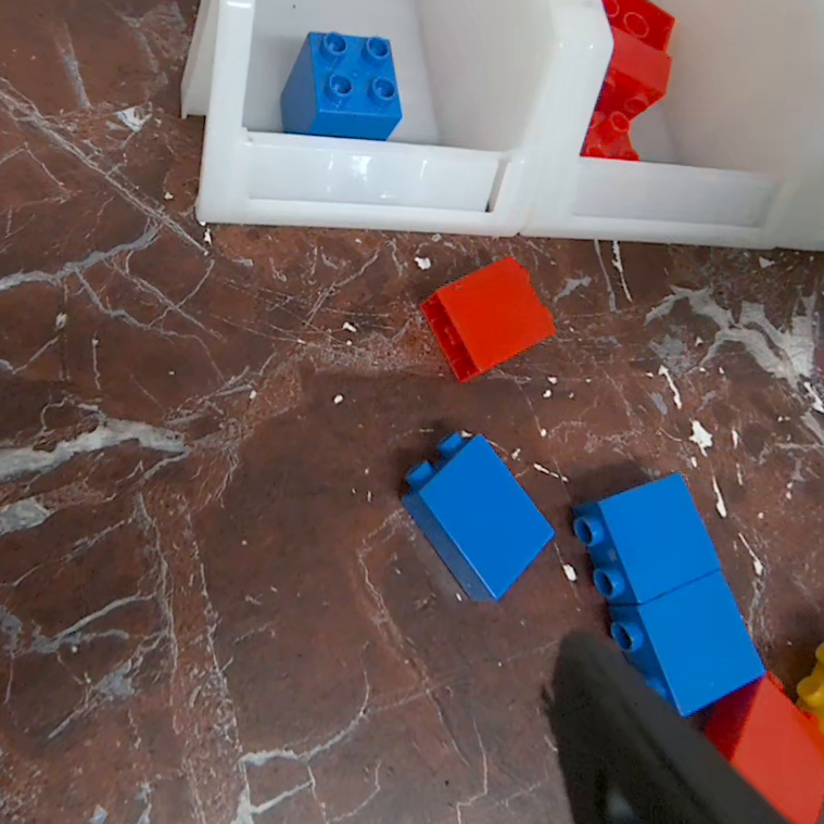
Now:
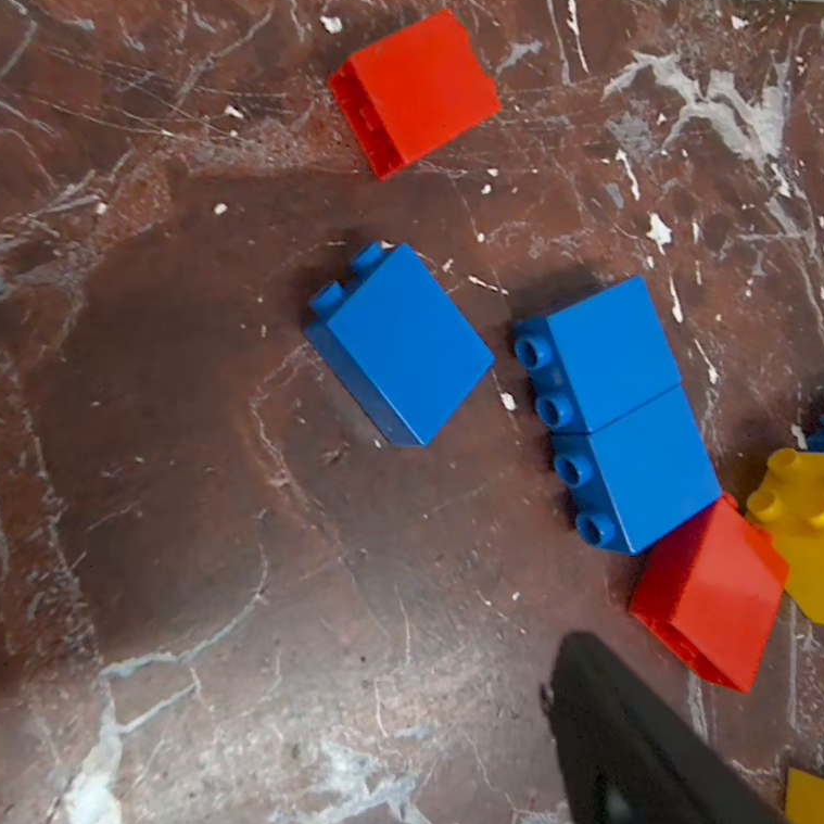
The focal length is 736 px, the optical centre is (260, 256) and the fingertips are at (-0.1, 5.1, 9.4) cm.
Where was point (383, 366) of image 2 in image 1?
[462, 532]
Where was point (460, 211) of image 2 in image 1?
[526, 410]
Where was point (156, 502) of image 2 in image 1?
[285, 625]
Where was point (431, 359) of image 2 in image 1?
[500, 529]
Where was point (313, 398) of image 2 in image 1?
[407, 554]
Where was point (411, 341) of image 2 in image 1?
[484, 513]
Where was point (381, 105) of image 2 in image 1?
[460, 326]
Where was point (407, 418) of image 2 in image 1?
[483, 577]
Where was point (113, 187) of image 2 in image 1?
[262, 379]
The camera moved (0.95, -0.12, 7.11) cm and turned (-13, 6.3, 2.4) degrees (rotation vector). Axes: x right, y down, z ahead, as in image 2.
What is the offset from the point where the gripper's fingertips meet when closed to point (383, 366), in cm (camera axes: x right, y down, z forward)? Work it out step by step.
Same point in image 1: (462, 532)
Lens distortion: small, but non-square pixels can throw off triangulation
Estimated depth ~ 18.3 cm
Right of the camera = (x - centre x) * depth / focal length = (383 - 260) * 18.3 / 736 = 3.1 cm
Down from the camera = (y - centre y) * depth / focal length = (366 - 256) * 18.3 / 736 = 2.7 cm
Offset = (right, down, depth) - fingertips = (3.1, 2.7, 18.3) - (-0.1, 5.1, 9.4) = (3.2, -2.4, 8.9) cm
Would the fingertips close on that exact spot? no
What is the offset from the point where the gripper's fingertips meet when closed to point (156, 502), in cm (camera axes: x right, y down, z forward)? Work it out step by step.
Same point in image 1: (285, 625)
Lens distortion: small, but non-square pixels can throw off triangulation
Estimated depth ~ 17.3 cm
Right of the camera ~ -2.4 cm
Down from the camera ~ 5.4 cm
Offset = (right, down, depth) - fingertips = (-2.4, 5.4, 17.3) - (-0.1, 5.1, 9.4) = (-2.3, 0.3, 7.9) cm
Would the fingertips close on that exact spot? no
